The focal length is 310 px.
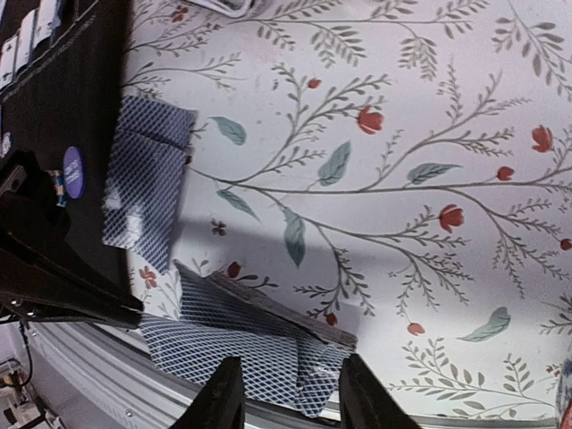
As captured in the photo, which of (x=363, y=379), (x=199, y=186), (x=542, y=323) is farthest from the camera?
(x=199, y=186)

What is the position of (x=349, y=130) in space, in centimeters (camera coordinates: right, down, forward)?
(2.8, -3.7, 13.3)

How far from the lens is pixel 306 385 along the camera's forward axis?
13.7 centimetres

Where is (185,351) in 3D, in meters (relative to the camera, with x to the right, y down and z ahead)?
(-0.052, 0.070, 0.137)

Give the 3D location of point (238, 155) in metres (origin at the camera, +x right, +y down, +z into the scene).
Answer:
(-0.026, -0.030, 0.158)

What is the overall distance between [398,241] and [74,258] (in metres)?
0.146

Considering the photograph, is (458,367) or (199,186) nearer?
(458,367)

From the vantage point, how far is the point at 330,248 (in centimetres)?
14.5

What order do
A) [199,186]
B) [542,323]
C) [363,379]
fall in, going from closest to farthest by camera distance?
[363,379]
[542,323]
[199,186]

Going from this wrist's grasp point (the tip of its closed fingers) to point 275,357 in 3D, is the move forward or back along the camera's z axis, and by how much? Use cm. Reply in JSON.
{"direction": "forward", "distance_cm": 3.7}

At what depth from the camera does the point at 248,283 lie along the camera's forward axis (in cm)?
16.8

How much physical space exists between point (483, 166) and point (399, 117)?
0.141ft

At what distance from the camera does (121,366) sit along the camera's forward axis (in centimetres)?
24.8

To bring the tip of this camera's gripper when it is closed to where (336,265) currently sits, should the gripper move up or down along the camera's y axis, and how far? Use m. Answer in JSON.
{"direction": "up", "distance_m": 0.027}

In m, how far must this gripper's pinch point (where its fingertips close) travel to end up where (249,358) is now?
0.046

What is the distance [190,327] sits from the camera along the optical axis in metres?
0.135

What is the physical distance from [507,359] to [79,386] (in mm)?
484

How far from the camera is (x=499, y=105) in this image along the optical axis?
10.4 centimetres

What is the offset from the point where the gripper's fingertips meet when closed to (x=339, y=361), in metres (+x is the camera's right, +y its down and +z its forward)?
(0.023, 0.018, 0.039)

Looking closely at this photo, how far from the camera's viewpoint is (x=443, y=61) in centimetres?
11.1

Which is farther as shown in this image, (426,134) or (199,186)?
(199,186)

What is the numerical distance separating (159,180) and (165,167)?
0.010m

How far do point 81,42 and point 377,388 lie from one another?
313mm

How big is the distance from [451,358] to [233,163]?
15.4 centimetres

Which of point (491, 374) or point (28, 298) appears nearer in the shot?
point (28, 298)

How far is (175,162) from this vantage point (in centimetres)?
16.7

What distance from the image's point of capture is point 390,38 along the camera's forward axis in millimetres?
118
